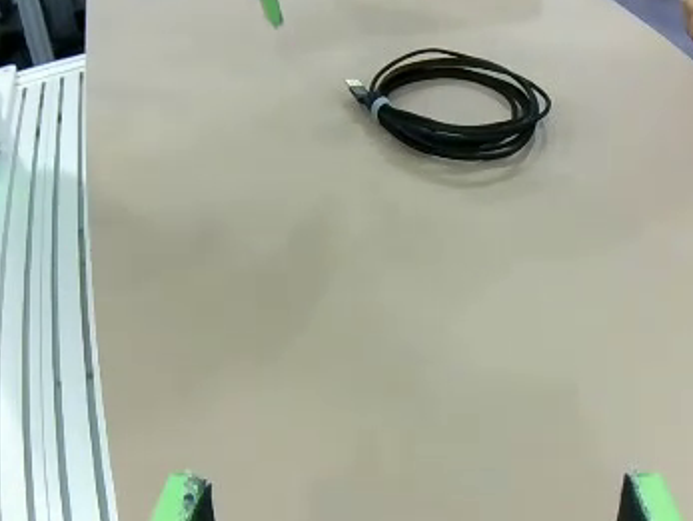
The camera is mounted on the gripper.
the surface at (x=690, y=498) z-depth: 13.2 in
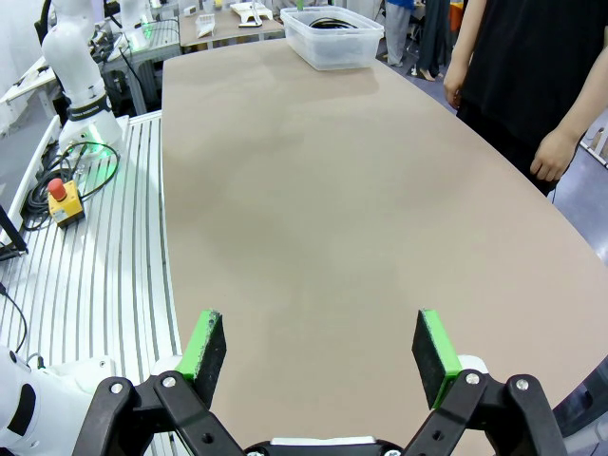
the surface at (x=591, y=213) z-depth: 68.5 in
